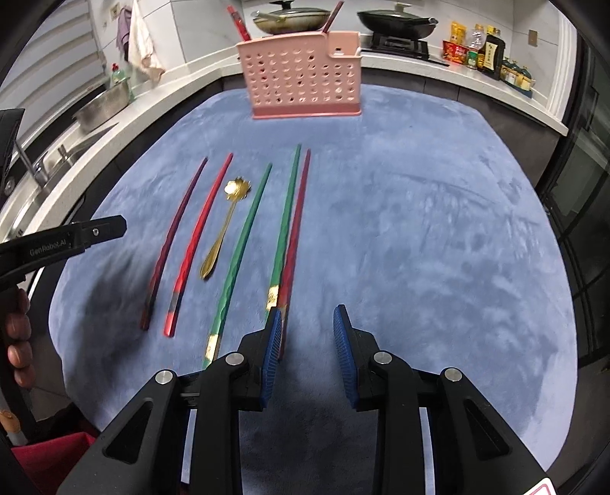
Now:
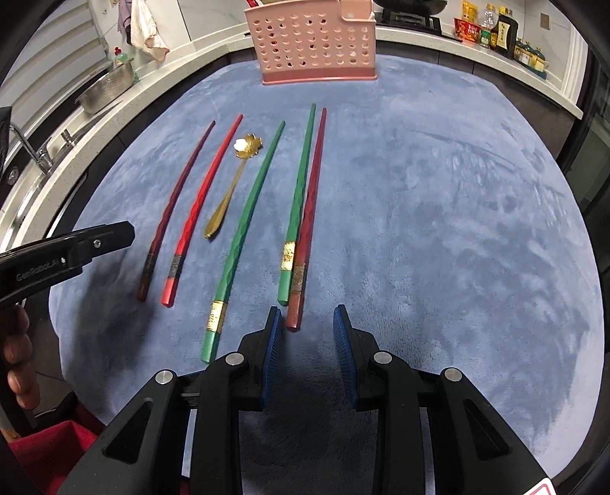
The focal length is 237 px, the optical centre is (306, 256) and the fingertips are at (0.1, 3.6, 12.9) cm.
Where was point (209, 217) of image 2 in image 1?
[203, 258]
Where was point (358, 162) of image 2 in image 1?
[336, 207]
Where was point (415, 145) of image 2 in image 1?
[391, 188]
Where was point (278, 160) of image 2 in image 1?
[265, 204]
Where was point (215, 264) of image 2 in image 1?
[210, 301]
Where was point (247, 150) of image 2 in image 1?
[236, 193]
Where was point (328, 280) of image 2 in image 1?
[306, 318]
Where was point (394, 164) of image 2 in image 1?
[369, 209]
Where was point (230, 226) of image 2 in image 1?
[222, 268]
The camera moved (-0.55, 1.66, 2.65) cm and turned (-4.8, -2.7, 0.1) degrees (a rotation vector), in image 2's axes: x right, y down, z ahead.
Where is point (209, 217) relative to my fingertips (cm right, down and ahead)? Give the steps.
In image 1: (203, 258)
Lens distortion: too large to triangulate
Depth ≈ 17.9 cm
Right of the camera ≈ -7.9 cm
Down from the camera ≈ -3.1 cm
From the fingertips = (right, down, depth) - fingertips = (-7.9, -3.1, 17.9) - (0.1, 3.6, 12.9) = (-8.0, -6.7, 5.0) cm
Between the fingers? no
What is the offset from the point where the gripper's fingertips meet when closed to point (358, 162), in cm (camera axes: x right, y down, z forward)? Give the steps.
In image 1: (336, 207)
Lens distortion: too large to triangulate
Depth ≈ 18.6 cm
Right of the camera ≈ 4.4 cm
Down from the camera ≈ -8.0 cm
From the fingertips = (right, down, depth) - fingertips = (4.4, -8.0, 18.6) - (0.1, 3.6, 12.9) = (4.3, -11.6, 5.7) cm
Between the fingers? no
